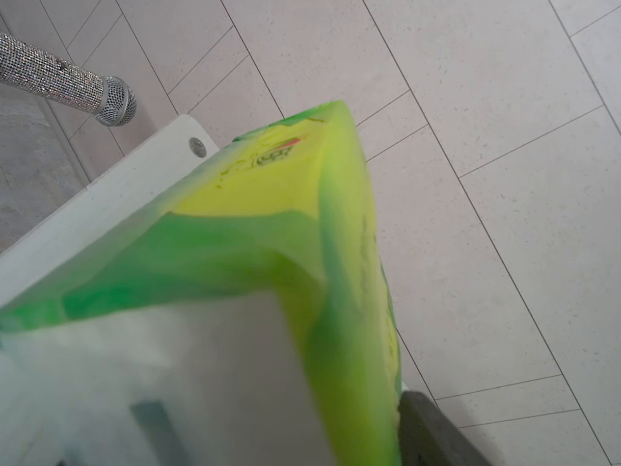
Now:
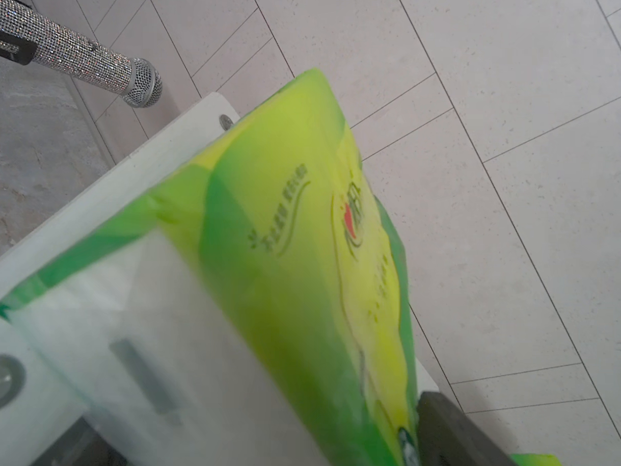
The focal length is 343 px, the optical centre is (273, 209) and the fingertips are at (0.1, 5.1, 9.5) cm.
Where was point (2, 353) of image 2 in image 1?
out of view
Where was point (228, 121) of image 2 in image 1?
[199, 144]
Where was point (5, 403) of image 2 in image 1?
out of view
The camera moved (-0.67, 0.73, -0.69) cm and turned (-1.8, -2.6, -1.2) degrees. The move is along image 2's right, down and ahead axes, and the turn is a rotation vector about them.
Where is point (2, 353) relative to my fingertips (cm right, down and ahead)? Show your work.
Match in image 1: out of view, so can't triangulate
Depth: about 8.7 cm
Right of the camera: about -6.8 cm
Down from the camera: about 3.4 cm
From the fingertips = (right, down, depth) - fingertips = (-6.8, 3.4, 8.7) - (0.1, 5.1, 9.5) = (-6.9, -1.7, -0.8) cm
Between the fingers? no
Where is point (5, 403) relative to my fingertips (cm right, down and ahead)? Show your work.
Match in image 1: out of view, so can't triangulate
Depth: about 8.3 cm
Right of the camera: about -6.5 cm
Down from the camera: about 4.4 cm
From the fingertips = (right, down, depth) - fingertips = (-6.5, 4.4, 8.3) - (0.1, 5.1, 9.5) = (-6.6, -0.7, -1.2) cm
Between the fingers? no
